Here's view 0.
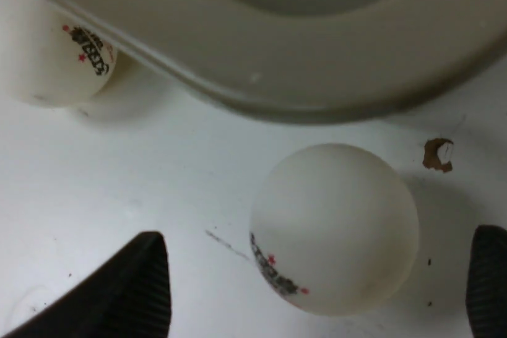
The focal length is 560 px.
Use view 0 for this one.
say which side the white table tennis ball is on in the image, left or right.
right
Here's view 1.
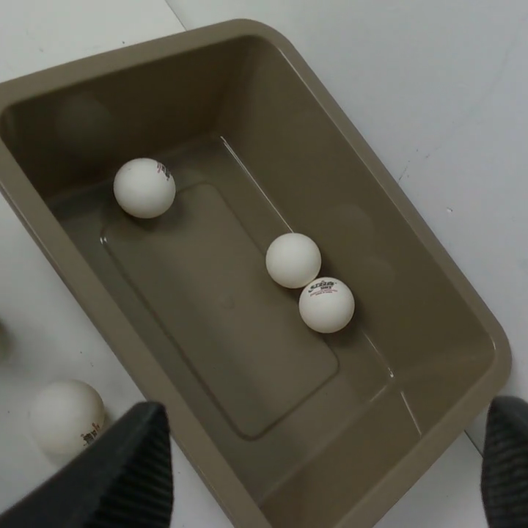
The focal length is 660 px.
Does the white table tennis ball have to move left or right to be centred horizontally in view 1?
right
